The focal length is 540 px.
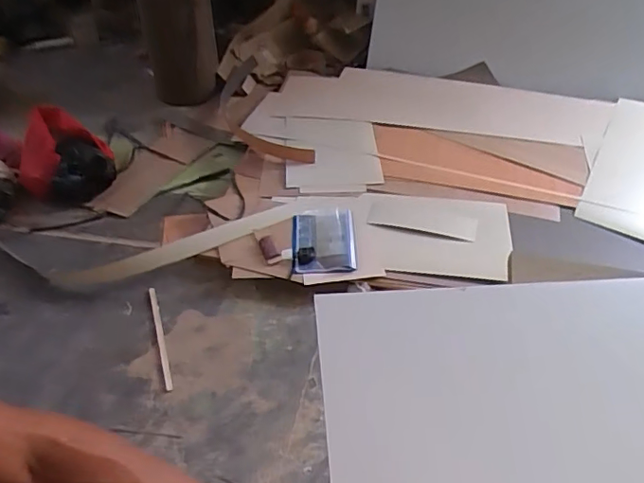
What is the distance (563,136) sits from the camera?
7.648 ft

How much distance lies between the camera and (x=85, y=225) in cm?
204.1

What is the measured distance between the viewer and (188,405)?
1.525m

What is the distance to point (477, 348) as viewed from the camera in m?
0.794

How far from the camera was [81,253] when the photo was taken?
6.398 ft

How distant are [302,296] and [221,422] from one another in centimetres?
49.8

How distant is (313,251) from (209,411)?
2.136 ft

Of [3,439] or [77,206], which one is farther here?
[77,206]

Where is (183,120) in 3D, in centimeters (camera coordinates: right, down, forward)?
(-65.0, -56.5, 251.1)

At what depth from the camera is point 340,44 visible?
278.2 cm

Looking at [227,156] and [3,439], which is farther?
[227,156]

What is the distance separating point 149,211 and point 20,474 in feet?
6.043

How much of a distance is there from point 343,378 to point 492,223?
1.275 m

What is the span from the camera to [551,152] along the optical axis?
89.94 inches

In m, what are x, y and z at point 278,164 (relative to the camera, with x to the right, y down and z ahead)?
(-0.184, -0.329, 2.286)

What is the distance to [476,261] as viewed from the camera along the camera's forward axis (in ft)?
6.134

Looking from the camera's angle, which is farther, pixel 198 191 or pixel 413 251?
pixel 198 191

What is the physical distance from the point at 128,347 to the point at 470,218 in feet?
4.153

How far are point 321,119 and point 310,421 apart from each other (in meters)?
1.428

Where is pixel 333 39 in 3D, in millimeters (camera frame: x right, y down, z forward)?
(62, -1051, 2788)

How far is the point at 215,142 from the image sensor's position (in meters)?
2.399

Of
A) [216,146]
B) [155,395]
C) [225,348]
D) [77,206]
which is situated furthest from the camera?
[216,146]

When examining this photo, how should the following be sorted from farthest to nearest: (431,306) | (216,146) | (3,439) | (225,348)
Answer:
1. (216,146)
2. (225,348)
3. (431,306)
4. (3,439)
